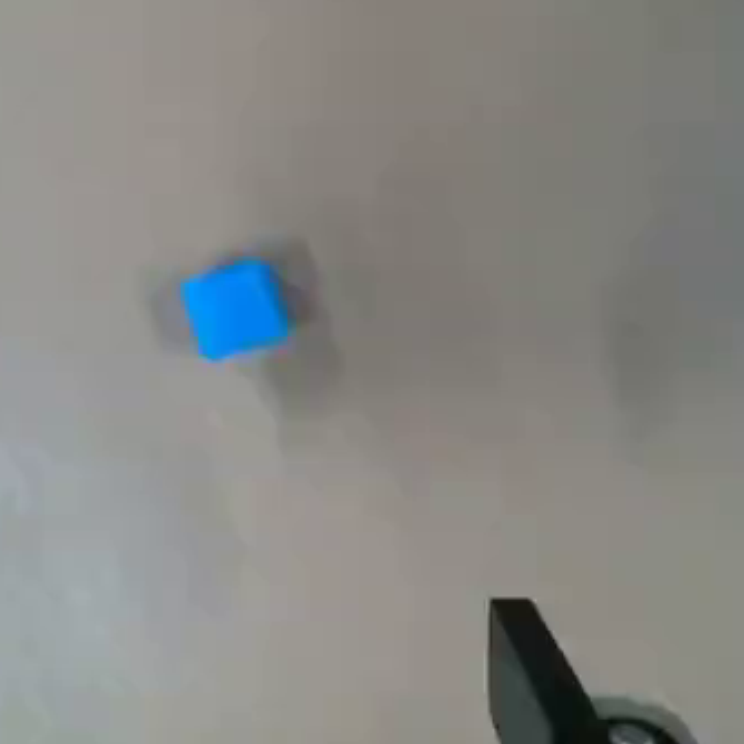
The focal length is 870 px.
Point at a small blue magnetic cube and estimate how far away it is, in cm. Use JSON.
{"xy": [235, 306], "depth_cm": 20.4}
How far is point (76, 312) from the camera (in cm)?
22.7
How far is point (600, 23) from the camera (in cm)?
21.2
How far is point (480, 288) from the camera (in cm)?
21.8
